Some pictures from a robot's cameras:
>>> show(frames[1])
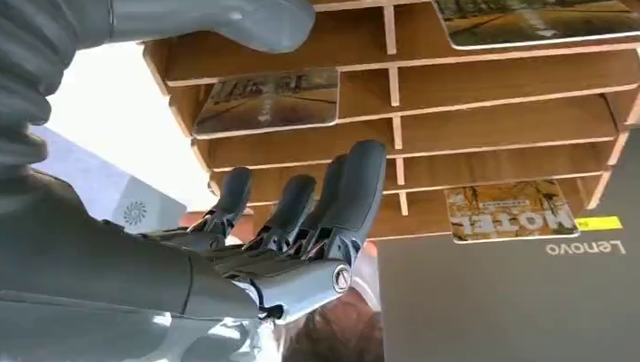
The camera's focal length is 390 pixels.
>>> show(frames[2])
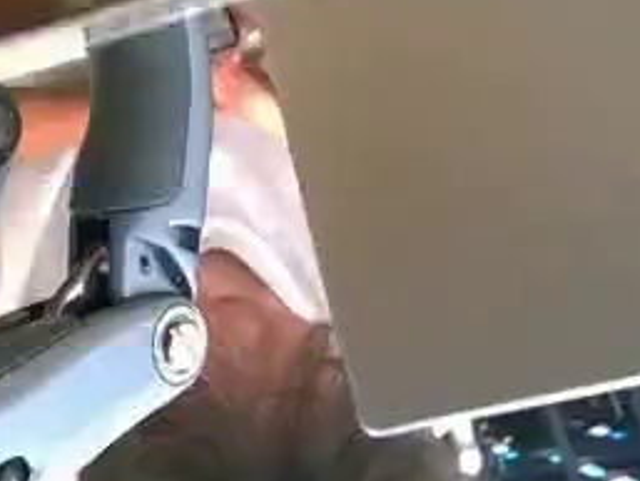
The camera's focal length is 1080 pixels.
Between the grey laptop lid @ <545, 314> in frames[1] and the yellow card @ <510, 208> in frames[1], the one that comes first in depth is the yellow card.
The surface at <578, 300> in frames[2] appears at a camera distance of 32.4 centimetres.
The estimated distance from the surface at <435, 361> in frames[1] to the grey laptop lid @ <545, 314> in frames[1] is 9.5 centimetres.
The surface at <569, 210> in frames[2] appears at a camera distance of 33.5 centimetres.
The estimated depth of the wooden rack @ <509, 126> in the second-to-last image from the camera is 18.4 centimetres.
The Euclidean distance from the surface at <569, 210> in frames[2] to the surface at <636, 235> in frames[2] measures 1.9 centimetres.
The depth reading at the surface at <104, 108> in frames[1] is 33.9 centimetres.
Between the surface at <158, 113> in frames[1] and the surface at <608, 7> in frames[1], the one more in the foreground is the surface at <608, 7> in frames[1].
